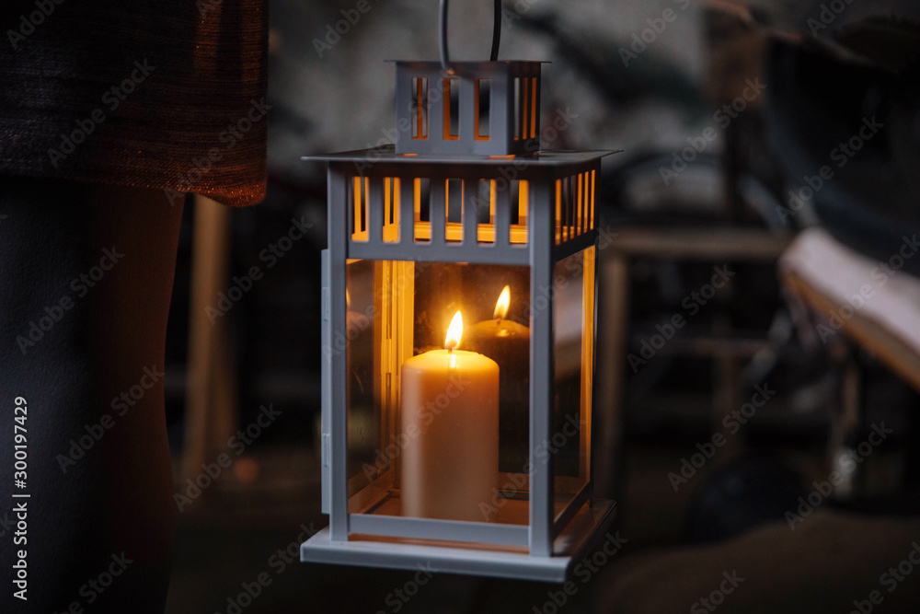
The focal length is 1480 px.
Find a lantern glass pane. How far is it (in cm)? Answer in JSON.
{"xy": [572, 375], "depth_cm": 85.9}
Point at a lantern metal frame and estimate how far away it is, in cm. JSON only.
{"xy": [459, 246], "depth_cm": 80.1}
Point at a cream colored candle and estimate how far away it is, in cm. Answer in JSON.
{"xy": [450, 431], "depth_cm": 83.4}
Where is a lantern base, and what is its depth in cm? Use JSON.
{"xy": [468, 552], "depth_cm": 79.7}
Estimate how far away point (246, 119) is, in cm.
91.3
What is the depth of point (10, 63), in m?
0.82
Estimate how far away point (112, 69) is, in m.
0.84
